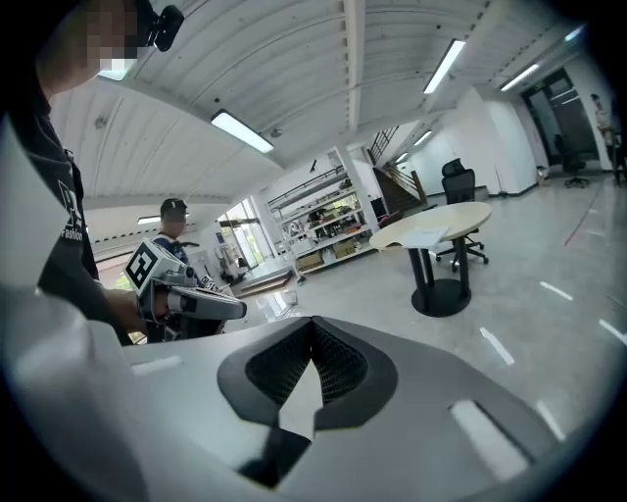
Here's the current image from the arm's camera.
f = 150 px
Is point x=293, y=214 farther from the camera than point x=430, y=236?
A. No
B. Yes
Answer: B
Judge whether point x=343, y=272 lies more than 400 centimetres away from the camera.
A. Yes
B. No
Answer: B
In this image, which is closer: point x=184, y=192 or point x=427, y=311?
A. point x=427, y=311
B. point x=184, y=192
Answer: A
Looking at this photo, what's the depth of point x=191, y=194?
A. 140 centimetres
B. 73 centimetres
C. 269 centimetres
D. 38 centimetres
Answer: C
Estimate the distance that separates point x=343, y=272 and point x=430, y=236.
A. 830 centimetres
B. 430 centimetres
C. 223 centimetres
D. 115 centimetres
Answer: C
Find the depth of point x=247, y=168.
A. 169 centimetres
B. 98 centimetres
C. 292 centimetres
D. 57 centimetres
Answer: C
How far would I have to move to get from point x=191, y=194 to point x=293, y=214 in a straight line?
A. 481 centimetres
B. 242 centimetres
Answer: B
